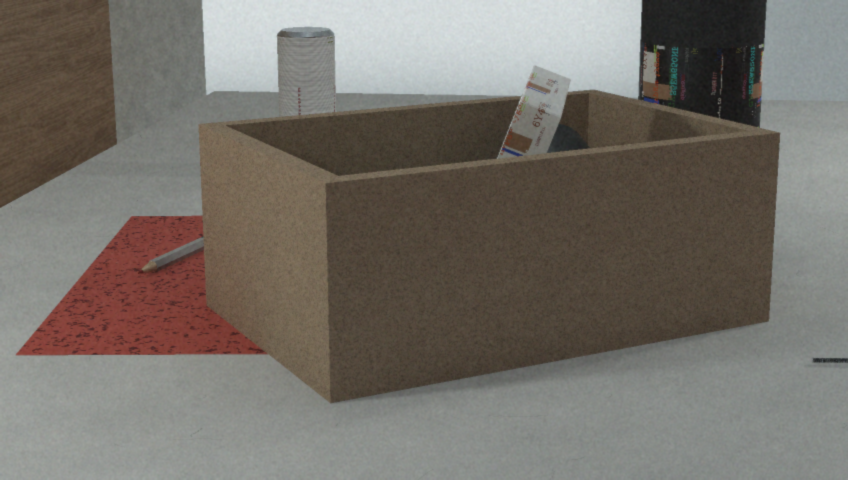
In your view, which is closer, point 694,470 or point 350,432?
point 694,470

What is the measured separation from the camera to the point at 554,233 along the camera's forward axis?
800 mm

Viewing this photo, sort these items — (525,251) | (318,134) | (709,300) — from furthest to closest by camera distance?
(318,134)
(709,300)
(525,251)

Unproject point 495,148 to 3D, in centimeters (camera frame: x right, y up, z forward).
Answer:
(5.0, 6.4, 99.0)

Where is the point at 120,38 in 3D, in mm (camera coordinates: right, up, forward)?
(-1233, 818, 5777)

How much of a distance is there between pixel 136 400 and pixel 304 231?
0.421 feet

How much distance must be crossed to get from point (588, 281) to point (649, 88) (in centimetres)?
24.5

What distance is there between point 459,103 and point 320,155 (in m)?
0.109

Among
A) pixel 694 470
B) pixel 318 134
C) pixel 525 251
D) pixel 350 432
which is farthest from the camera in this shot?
pixel 318 134

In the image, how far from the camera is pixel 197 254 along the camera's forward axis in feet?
3.454

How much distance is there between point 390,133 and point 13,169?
0.747m

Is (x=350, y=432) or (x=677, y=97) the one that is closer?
(x=350, y=432)

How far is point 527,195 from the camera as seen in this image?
0.786 m

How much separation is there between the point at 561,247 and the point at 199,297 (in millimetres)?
270

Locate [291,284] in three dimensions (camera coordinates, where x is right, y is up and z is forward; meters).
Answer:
(-0.073, -0.025, 0.788)

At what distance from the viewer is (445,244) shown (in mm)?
769

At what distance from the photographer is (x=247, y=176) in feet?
2.723

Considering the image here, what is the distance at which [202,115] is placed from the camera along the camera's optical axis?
1.652 meters

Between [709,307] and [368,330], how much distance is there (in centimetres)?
23.0

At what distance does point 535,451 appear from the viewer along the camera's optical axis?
69.5cm

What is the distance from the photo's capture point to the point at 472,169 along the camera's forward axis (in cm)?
76.6

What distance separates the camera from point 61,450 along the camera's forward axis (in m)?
0.699

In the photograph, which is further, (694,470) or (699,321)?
(699,321)
